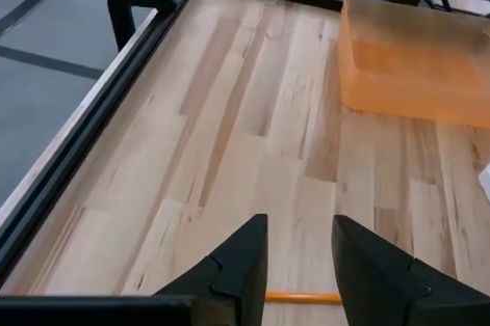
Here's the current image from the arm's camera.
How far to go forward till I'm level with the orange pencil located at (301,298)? 15.2 centimetres
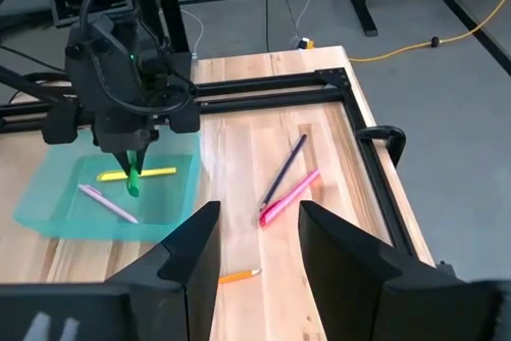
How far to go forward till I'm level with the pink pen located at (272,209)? 35.5 centimetres
